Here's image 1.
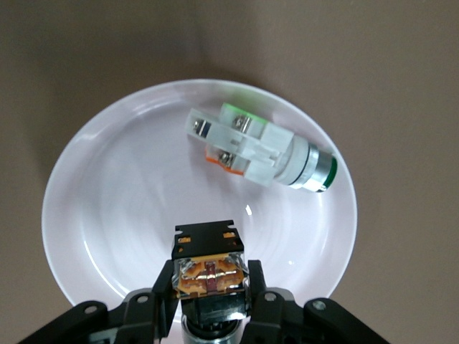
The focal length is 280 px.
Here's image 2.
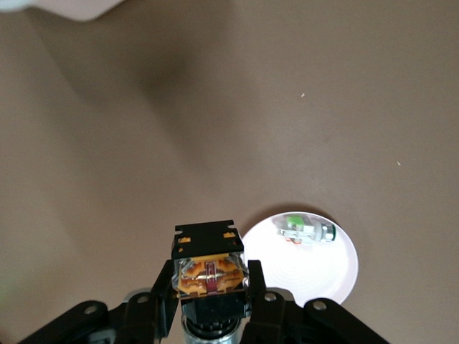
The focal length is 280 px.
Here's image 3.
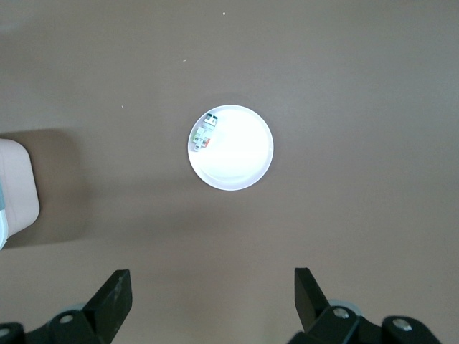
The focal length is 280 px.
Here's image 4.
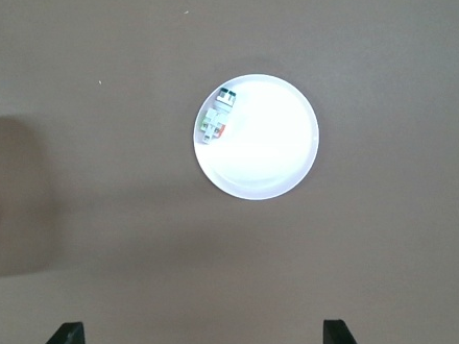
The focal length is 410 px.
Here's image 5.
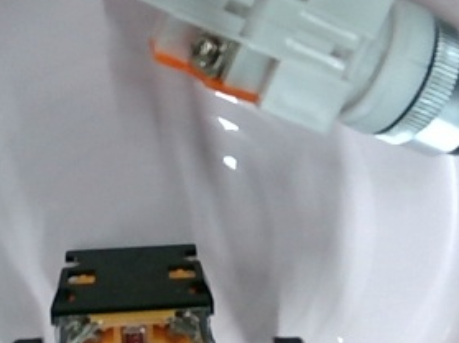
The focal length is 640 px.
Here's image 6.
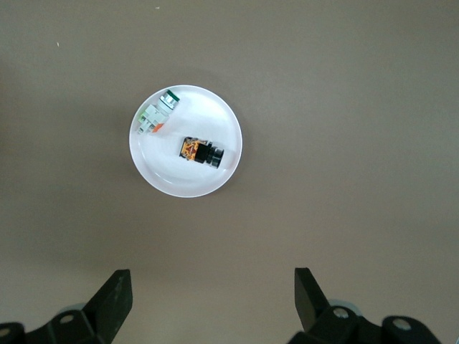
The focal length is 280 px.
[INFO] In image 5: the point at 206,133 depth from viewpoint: 148 millimeters
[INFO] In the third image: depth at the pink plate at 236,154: 613 millimeters
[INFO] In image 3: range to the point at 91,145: 612 millimeters
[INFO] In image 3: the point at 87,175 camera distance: 619 millimeters
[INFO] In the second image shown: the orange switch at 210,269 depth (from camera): 132 millimeters
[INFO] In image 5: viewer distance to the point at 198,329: 136 millimeters
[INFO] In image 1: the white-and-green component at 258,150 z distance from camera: 133 millimeters
